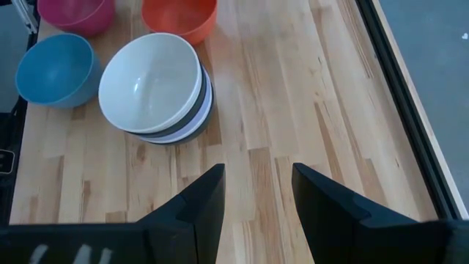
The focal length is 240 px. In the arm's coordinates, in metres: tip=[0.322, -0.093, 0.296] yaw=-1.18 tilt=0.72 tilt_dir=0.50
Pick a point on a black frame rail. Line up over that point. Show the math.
Black frame rail: at (445, 205)
Where the gripper would land: (263, 207)
Offset right in the picture ~ 0.281 m
Offset up in the picture ~ -0.001 m
Picture right, in the arm's axes = (cos(yaw), sin(yaw)) = (cos(-1.18), sin(-1.18)) = (0.381, -0.925)
Picture up, in the arm's axes = (-sin(yaw), cos(yaw)) = (0.925, 0.381)
Move = offset right * picture right + offset up * picture up = 0.281 * (0.381, -0.925) + (-0.001) * (0.925, 0.381) = (0.106, -0.260) m
Target = tip + move = (0.322, -0.093) + (0.106, -0.260) = (0.428, -0.353) m
Distance to move = sqrt(0.106**2 + (-0.260)**2) = 0.281 m
Already lined up (within 0.02 m)? 0.281 >= 0.02, so no
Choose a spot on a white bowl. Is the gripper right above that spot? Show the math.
White bowl: at (152, 75)
Where the gripper would land: (263, 207)
Offset right in the picture ~ -0.178 m
Offset up in the picture ~ 0.204 m
Picture right, in the arm's axes = (cos(yaw), sin(yaw)) = (cos(-1.18), sin(-1.18)) = (0.381, -0.925)
Picture up, in the arm's axes = (-sin(yaw), cos(yaw)) = (0.925, 0.381)
Move = offset right * picture right + offset up * picture up = -0.178 * (0.381, -0.925) + 0.204 * (0.925, 0.381) = (0.121, 0.242) m
Target = tip + move = (0.322, -0.093) + (0.121, 0.242) = (0.443, 0.149) m
Distance to move = sqrt(0.121**2 + 0.242**2) = 0.271 m
Lined up (within 0.02 m)? 0.271 >= 0.02, so no
